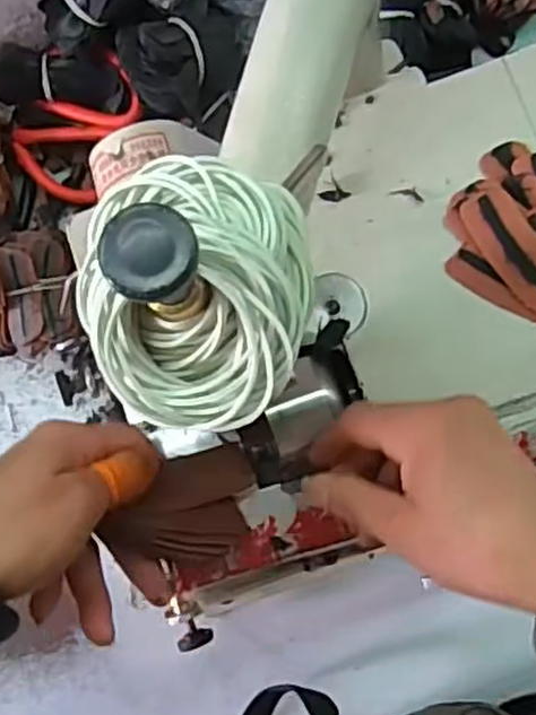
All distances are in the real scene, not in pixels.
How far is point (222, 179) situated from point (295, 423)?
0.193 metres

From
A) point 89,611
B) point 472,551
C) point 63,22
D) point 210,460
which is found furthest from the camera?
point 63,22

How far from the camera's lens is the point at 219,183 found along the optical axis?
22.5 cm

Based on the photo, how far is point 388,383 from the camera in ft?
1.310

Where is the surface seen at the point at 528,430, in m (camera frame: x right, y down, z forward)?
(0.130, 0.037, 0.387)

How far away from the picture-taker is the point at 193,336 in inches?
8.40

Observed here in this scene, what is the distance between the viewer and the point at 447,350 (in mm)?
398

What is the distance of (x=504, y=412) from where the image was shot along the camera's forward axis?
0.389 m

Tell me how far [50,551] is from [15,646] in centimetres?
27.8

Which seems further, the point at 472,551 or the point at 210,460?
the point at 210,460

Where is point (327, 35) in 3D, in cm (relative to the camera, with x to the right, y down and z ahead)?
(2.3, -12.6, 30.9)

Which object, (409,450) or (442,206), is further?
(442,206)

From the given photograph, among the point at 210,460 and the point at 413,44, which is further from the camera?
the point at 413,44

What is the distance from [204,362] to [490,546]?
145 millimetres

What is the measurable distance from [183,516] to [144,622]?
185 mm

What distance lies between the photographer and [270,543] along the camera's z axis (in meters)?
0.394

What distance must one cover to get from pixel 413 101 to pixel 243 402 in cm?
26.6

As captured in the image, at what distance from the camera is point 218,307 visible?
21.1cm

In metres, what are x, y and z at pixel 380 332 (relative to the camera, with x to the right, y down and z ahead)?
(0.058, -0.013, 0.403)

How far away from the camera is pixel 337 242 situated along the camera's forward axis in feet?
1.351

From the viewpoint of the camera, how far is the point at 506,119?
0.413m

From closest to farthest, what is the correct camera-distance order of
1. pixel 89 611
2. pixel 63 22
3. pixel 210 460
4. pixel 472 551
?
1. pixel 472 551
2. pixel 89 611
3. pixel 210 460
4. pixel 63 22

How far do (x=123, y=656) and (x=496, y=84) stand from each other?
1.393 feet
